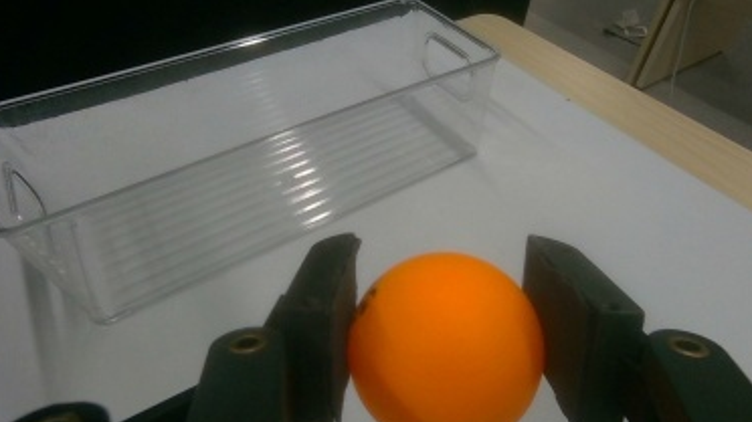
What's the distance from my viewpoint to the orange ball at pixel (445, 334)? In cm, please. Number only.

7.9

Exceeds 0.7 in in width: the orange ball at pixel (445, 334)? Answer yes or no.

yes

